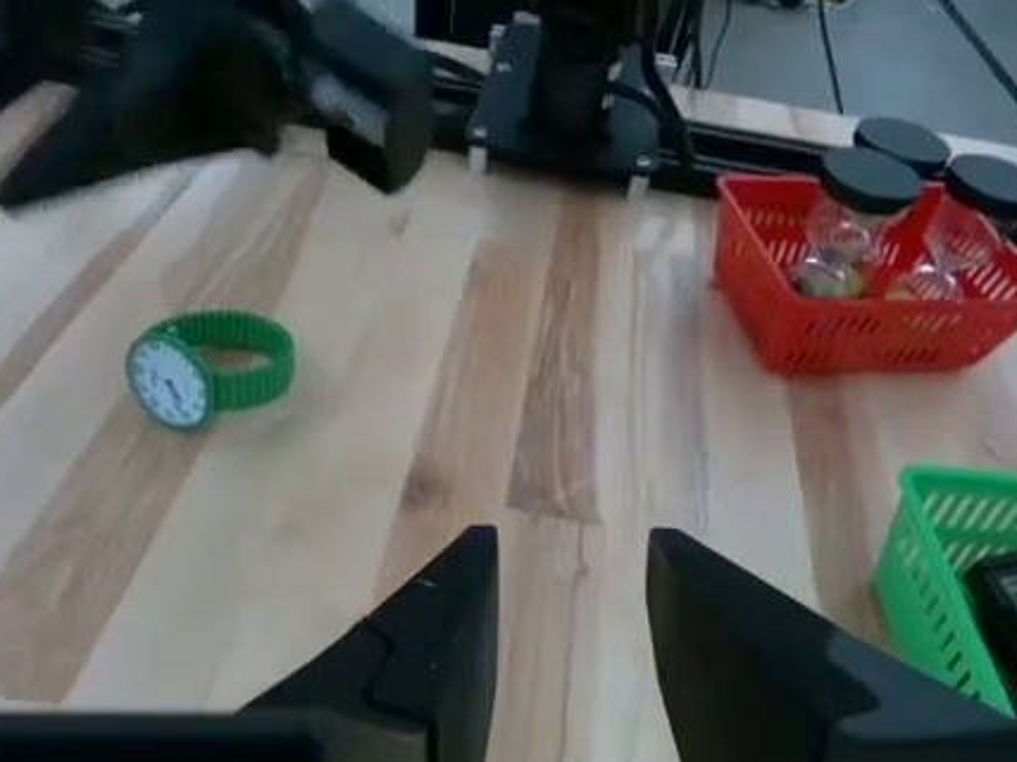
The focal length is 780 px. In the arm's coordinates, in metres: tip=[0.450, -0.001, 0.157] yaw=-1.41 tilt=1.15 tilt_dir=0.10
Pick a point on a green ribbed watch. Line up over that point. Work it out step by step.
Green ribbed watch: pixel (206, 372)
Going straight down, the gripper lands: below the picture
Error right in the picture ≈ -0.117 m
Error up in the picture ≈ 0.179 m
Picture right, in the arm's axes = (cos(yaw), sin(yaw)) = (cos(-1.41), sin(-1.41)) = (0.160, -0.987)
Picture up, in the arm's axes = (-sin(yaw), cos(yaw)) = (0.987, 0.160)
Move = error right × picture right + error up × picture up = -0.117 × (0.160, -0.987) + 0.179 × (0.987, 0.160) = (0.158, 0.144) m
New position = tip + move = (0.450, -0.001) + (0.158, 0.144) = (0.608, 0.143) m
Length of the move = √(0.158² + 0.144²) = 0.214 m
Lined up before moving (within 0.02 m)? 0.214 ≥ 0.02, so no
